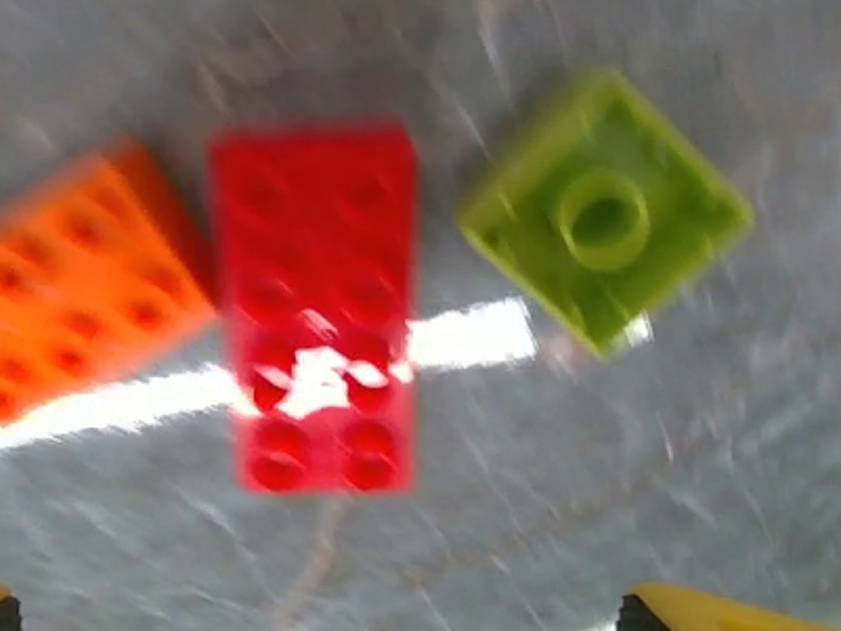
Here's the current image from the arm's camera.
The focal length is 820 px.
Prompt: If paint floods the photo upward from the bottom, does the red oblong lego at pixel (315, 309) stay clear of it longer than the green square?
Response: No.

Prompt: In a horizontally flipped copy of this image, which side of the green square would the red oblong lego at pixel (315, 309) be on, left or right?
Response: Right.

Prompt: In a horizontally flipped copy of this photo, which side would the red oblong lego at pixel (315, 309) be on compared with the green square, left or right?
Response: Right.

